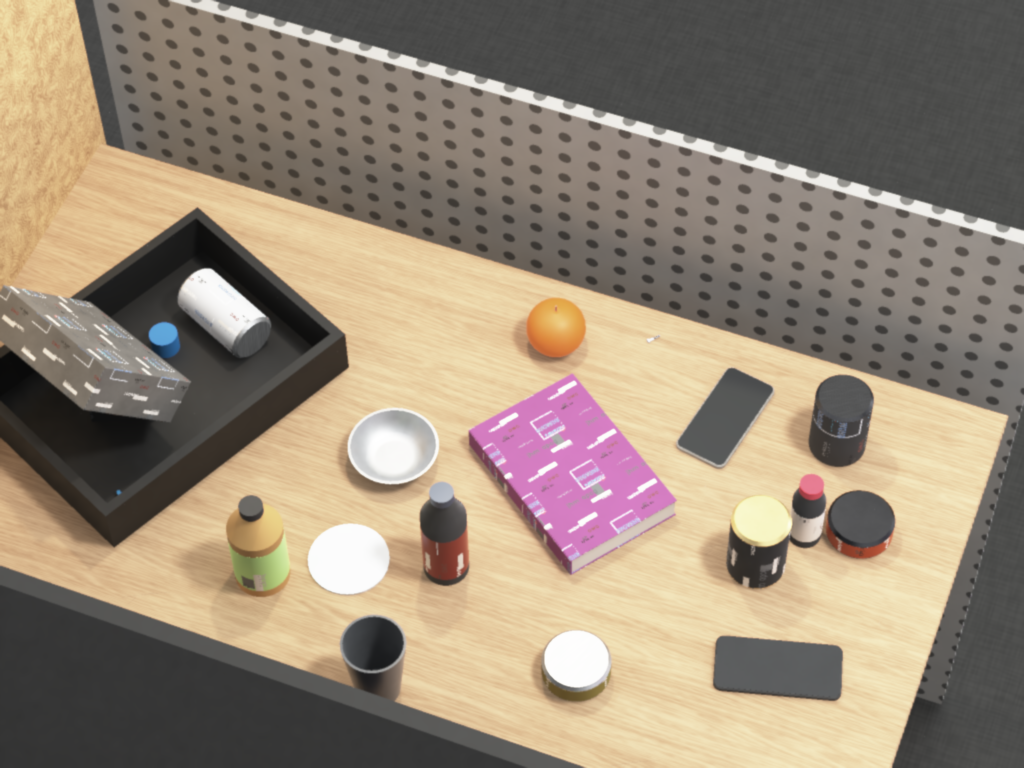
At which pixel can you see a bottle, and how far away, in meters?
(444,536), 3.048 meters

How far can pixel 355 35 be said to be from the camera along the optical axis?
495.4 centimetres

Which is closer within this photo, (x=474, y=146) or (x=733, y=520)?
(x=733, y=520)

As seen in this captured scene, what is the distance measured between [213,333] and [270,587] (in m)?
0.391

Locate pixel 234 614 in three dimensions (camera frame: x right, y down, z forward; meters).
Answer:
(-0.345, 0.287, 3.124)

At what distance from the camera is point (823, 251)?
10.789 ft

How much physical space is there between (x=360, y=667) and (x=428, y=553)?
0.163 m

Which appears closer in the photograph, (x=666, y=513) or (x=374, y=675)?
(x=374, y=675)

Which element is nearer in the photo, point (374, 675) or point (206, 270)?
point (374, 675)

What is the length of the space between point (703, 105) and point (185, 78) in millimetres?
1564

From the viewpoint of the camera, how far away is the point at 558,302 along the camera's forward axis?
3.308 m

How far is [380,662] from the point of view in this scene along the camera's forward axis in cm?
306.4

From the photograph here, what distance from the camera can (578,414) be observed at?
3250 millimetres

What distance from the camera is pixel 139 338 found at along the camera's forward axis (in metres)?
3.368

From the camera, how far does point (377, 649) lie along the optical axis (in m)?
3.044

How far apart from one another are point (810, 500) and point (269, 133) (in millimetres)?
976

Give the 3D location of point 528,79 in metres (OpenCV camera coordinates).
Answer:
(0.032, -0.592, 4.882)

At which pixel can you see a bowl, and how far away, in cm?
(393, 446), 326.1 cm

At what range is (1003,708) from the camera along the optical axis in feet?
13.396
